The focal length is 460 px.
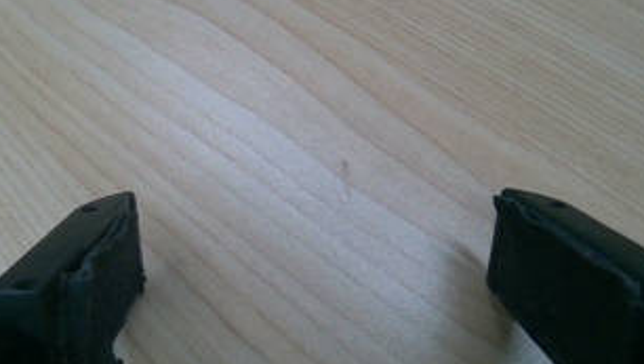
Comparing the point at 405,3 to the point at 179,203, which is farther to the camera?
the point at 405,3

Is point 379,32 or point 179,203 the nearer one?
point 179,203

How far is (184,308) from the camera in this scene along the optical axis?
0.345 feet

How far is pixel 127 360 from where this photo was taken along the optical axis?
99 mm

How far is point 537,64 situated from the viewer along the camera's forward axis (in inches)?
5.83

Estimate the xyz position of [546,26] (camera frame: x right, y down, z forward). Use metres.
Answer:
(0.072, -0.050, 0.155)

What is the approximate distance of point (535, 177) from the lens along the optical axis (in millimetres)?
131

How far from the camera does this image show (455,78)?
0.142 meters

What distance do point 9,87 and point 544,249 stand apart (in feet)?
0.471

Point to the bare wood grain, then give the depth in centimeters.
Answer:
(253, 91), 13.5 centimeters

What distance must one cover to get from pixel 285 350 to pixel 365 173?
50 millimetres

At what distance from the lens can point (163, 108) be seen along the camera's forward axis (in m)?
0.129

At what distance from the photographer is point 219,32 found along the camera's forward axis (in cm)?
14.4

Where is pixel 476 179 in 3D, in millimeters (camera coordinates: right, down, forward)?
(41, -1, 129)

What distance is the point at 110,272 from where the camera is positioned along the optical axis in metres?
0.070

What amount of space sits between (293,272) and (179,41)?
0.082m
